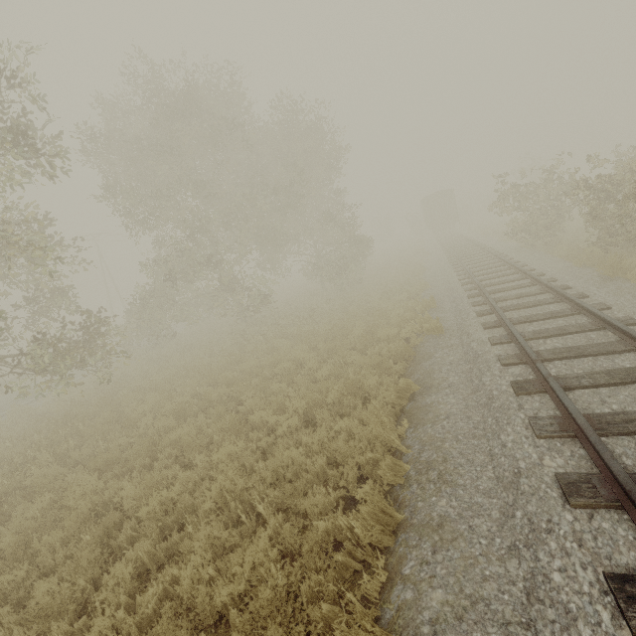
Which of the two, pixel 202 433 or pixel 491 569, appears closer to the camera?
pixel 491 569

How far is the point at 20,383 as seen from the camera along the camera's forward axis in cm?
1033

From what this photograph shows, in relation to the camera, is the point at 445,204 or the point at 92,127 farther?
the point at 445,204

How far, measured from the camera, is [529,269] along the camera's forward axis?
1163 centimetres

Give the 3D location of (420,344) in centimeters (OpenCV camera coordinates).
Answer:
(281, 72, 870)

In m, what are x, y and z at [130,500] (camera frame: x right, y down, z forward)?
(-3.21, 3.12, 5.45)

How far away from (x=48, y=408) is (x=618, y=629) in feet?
63.2

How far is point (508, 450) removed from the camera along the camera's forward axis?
4031 millimetres

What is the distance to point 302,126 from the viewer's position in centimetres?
2016

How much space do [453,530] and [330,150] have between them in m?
21.6

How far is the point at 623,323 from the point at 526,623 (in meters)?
5.89

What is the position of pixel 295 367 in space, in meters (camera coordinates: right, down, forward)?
(-0.73, 1.60, 10.31)

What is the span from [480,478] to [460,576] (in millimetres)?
1242

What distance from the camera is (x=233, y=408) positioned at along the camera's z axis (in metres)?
9.12

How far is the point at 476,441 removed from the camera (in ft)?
14.7

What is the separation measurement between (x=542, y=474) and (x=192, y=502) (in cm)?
521

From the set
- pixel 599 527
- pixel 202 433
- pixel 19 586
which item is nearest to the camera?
pixel 599 527

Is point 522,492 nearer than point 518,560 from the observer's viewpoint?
No

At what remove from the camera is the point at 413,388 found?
21.1 feet

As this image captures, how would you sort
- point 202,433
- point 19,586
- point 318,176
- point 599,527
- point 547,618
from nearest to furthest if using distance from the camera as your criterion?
point 547,618
point 599,527
point 19,586
point 202,433
point 318,176

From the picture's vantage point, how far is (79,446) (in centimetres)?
952

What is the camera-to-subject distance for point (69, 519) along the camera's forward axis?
5.52 metres

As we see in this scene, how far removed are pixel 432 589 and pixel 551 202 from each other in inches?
695
